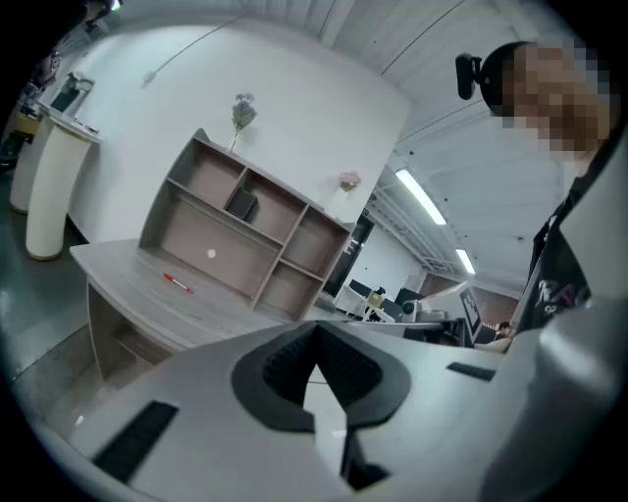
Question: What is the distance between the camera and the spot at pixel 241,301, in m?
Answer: 0.452 meters.

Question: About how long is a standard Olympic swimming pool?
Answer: An Olympic swimming pool is 50 metres long.

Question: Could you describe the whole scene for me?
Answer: This is a tilted fisheye view of a bright indoor space with white walls and long ceiling lights, with a gripper's dark jaws in the foreground. A grey wooden desk with a shelf unit stands against the wall, with a red and white pen on the desk, a dark box in one compartment and flowers on top. On the right is a person whose face is blurred out, and more furniture and equipment can be seen in the background.

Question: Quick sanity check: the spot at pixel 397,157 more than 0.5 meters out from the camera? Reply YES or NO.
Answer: YES.

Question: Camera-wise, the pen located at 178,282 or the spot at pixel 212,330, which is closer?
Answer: The spot at pixel 212,330.

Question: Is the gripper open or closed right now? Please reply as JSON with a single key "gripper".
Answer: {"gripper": "open"}

